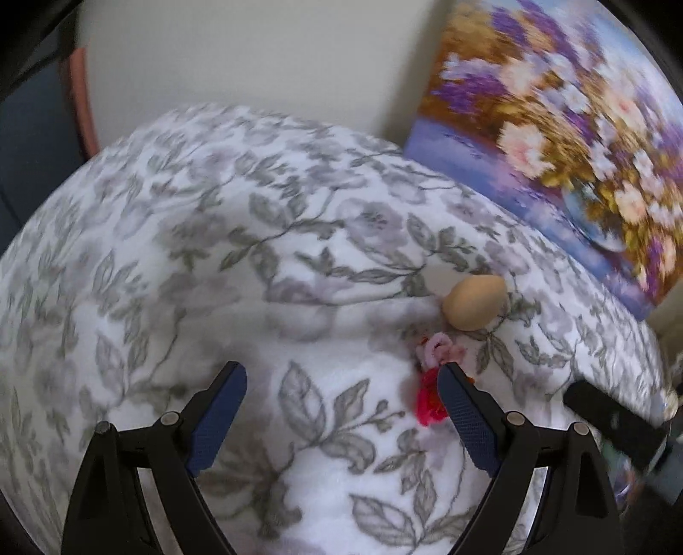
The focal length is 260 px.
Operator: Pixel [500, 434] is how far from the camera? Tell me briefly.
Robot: Estimated at 2.5 inches.
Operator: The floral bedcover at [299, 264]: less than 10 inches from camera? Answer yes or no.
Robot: Yes
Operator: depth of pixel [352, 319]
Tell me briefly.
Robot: Somewhere near 6.8 inches.
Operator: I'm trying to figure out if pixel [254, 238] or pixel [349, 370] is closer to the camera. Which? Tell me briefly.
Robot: Pretty sure it's pixel [349, 370].
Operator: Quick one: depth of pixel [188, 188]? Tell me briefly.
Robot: 9.2 inches.
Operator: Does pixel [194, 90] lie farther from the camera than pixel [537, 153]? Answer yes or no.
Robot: Yes
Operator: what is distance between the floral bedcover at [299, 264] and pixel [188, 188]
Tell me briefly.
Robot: It comes to 6.5 inches.
